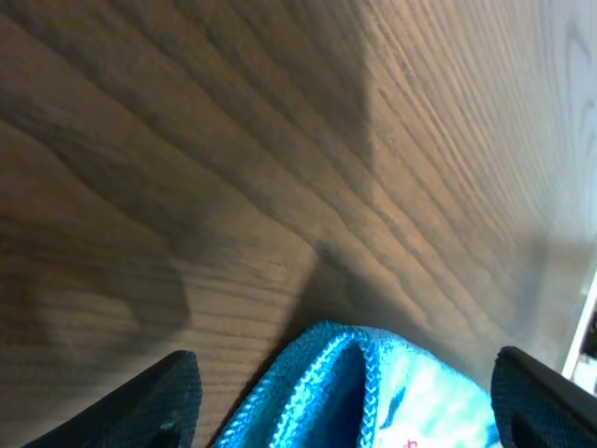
Q: By how much does the camera's distance to the spot at pixel x=383, y=93 exceed its distance to the spot at pixel x=184, y=410?
A: 2.2 inches more distance.
Q: Along the viewing direction, how far away is the spot at pixel x=316, y=244?
A: Roughly 5.7 inches from the viewpoint.
Q: What's the z-distance of the spot at pixel x=566, y=137 from the camera?
A: The depth is 14.7 inches.
Q: Estimate how far from the lens the spot at pixel x=322, y=344 is.
A: About 5.3 inches from the camera.
Q: Guess how far the spot at pixel x=510, y=107 is from the lens.
A: About 9.6 inches from the camera.
Q: In this picture, how far from the camera is the spot at pixel x=169, y=315?
A: About 4.4 inches.
